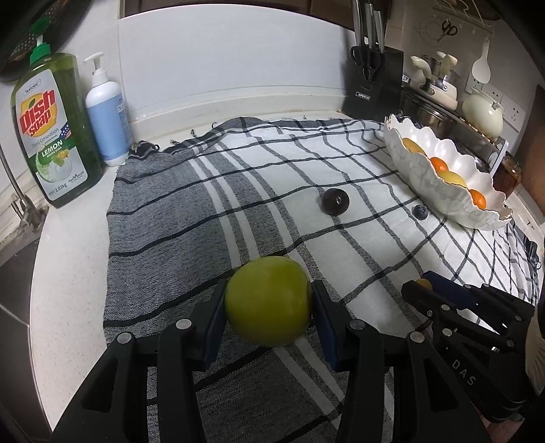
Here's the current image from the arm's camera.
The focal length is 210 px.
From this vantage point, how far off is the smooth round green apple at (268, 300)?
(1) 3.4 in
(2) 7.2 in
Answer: (1)
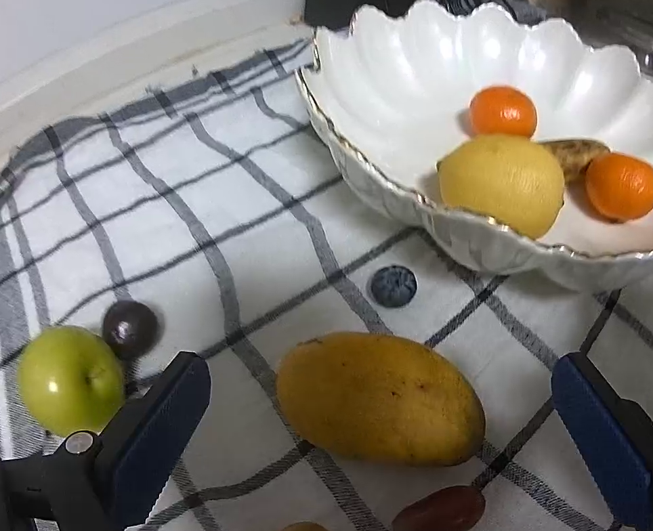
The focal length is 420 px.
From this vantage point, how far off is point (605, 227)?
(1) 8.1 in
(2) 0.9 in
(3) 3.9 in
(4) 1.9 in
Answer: (1)
